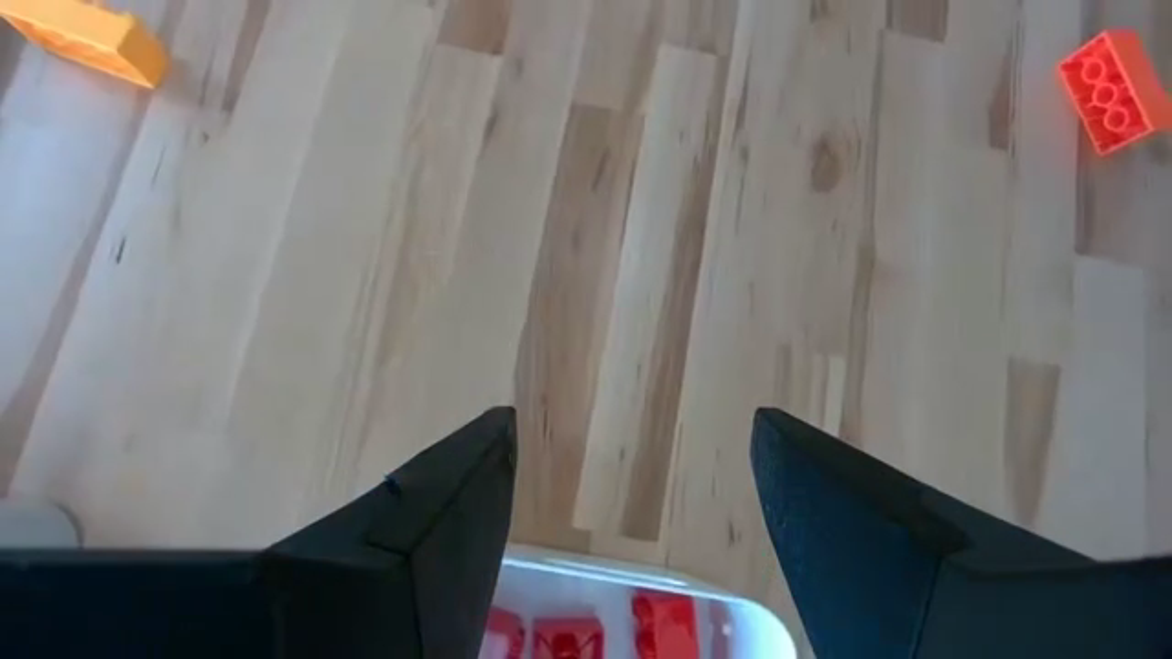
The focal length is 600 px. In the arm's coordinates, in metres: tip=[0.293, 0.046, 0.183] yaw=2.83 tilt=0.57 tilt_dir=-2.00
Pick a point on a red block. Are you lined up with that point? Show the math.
Red block: pixel (665, 610)
Spot straight below the gripper: (584, 455)
Error right in the image ≈ 0.037 m
Error up in the image ≈ -0.072 m
Image right, in the arm's axes = (cos(yaw), sin(yaw)) = (cos(2.83), sin(2.83)) = (-0.952, 0.307)
Image up, in the arm's axes = (-sin(yaw), cos(yaw)) = (-0.307, -0.952)
Move = error right × image right + error up × image up = 0.037 × (-0.952, 0.307) + (-0.072) × (-0.307, -0.952) = (-0.013, 0.080) m
Goal = tip + move = (0.293, 0.046) + (-0.013, 0.080) = (0.280, 0.126) m
Distance to move = √((-0.013)² + 0.080²) = 0.081 m
Lined up (within 0.02 m)? 0.081 ≥ 0.02, so no
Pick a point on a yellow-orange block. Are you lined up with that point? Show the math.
Yellow-orange block: pixel (99, 37)
Spot straight below the gripper: (584, 455)
Error right in the image ≈ -0.242 m
Error up in the image ≈ 0.204 m
Image right, in the arm's axes = (cos(yaw), sin(yaw)) = (cos(2.83), sin(2.83)) = (-0.952, 0.307)
Image up, in the arm's axes = (-sin(yaw), cos(yaw)) = (-0.307, -0.952)
Move = error right × image right + error up × image up = -0.242 × (-0.952, 0.307) + 0.204 × (-0.307, -0.952) = (0.168, -0.269) m
Goal = tip + move = (0.293, 0.046) + (0.168, -0.269) = (0.461, -0.223) m
Distance to move = √(0.168² + (-0.269)²) = 0.317 m
Lined up (within 0.02 m)? 0.317 ≥ 0.02, so no
